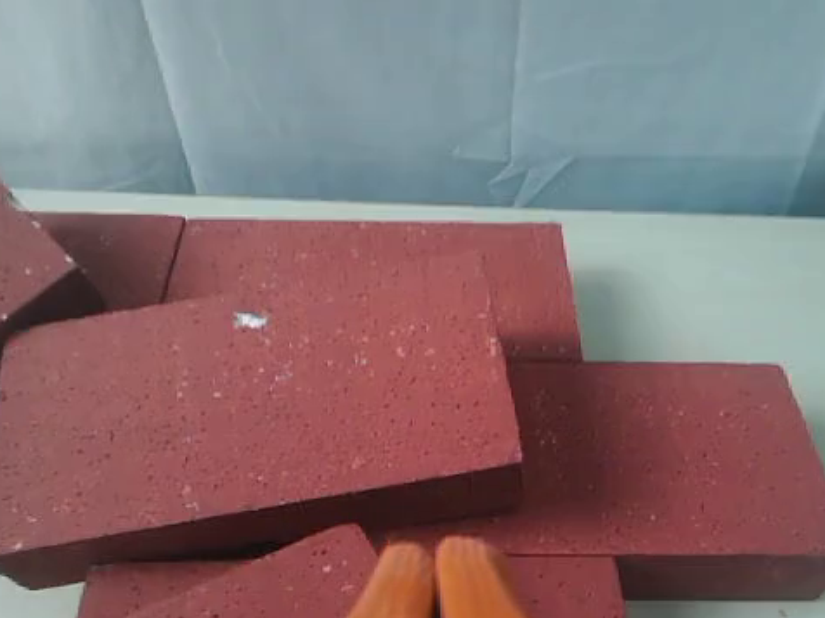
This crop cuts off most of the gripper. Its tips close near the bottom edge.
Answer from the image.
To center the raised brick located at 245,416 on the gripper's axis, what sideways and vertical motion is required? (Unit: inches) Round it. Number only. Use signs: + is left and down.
[3, 3]
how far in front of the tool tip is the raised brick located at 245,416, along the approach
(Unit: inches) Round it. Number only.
10
